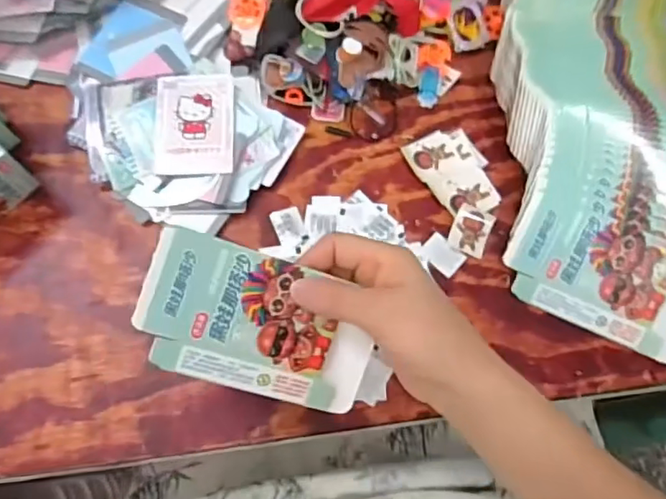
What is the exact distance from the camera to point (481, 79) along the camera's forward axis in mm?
511

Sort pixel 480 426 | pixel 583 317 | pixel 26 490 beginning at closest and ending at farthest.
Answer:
pixel 480 426
pixel 583 317
pixel 26 490

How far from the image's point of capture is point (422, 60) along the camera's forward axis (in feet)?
1.675

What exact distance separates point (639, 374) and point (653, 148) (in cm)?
17.1

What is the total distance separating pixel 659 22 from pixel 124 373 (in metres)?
0.493

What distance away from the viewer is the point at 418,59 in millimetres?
510

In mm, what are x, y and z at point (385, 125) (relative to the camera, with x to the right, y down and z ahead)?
(45, -107, 499)

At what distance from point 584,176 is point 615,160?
1.07 inches

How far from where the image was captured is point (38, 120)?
49.2cm

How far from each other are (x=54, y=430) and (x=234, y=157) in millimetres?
244

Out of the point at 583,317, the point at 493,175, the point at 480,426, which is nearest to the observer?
the point at 480,426

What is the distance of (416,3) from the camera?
0.492m

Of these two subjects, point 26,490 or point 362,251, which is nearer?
point 362,251

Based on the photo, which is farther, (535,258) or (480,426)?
(535,258)

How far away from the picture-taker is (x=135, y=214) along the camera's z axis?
46.2 cm

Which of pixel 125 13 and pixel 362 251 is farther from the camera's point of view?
pixel 125 13

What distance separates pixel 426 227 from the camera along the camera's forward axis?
47.1 cm

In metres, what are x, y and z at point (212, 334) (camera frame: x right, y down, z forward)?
(-0.072, 0.051, 0.343)

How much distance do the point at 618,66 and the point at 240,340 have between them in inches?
13.90

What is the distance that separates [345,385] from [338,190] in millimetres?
172

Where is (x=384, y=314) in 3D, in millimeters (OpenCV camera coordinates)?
(29, 37, 328)

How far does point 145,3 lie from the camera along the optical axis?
50.9 cm

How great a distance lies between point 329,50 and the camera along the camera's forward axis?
1.570ft
